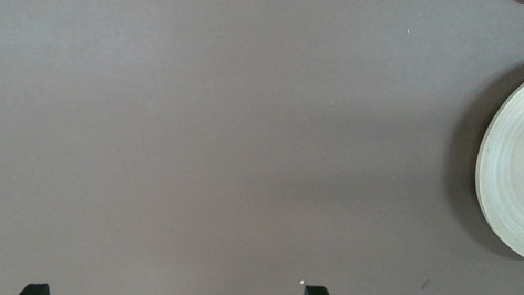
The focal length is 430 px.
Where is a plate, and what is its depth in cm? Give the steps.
Position in the image: (516, 154)
Endpoints: (515, 91), (515, 251)
Size in pixels = 251 − 91 = 160 px
Actual size ≈ 22.9 cm
Depth = focal length × actual size / size in pixels = 430 × 22.9 / 160 = 61.5 cm
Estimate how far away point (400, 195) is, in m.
0.63
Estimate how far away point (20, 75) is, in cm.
61.1
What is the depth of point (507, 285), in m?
0.65
